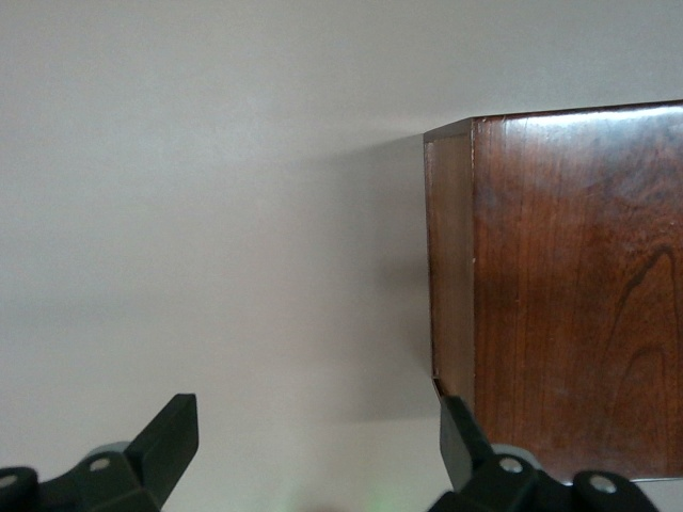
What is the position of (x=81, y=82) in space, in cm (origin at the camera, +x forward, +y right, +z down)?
(51.7, -33.2, -22.5)

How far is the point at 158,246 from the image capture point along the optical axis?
56.3 centimetres

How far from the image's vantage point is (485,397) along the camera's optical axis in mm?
372

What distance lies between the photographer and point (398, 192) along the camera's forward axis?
54.2 cm

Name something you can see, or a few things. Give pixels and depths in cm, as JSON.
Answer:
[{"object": "box", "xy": [565, 289], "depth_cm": 34.8}]

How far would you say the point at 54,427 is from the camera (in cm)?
62.9

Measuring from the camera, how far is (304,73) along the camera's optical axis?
51.0 cm

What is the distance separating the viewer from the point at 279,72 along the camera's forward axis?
51.0 cm

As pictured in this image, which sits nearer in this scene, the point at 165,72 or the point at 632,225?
the point at 632,225

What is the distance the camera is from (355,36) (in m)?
0.500

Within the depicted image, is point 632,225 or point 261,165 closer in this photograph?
point 632,225

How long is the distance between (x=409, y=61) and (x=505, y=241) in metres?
0.288

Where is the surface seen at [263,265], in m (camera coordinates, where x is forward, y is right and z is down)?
(0.567, -0.112, 0.006)

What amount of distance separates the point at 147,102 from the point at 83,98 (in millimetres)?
82

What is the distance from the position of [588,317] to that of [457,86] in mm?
316

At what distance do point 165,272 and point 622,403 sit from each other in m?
0.551

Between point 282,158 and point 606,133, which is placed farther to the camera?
point 282,158

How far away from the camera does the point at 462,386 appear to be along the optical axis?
413 millimetres
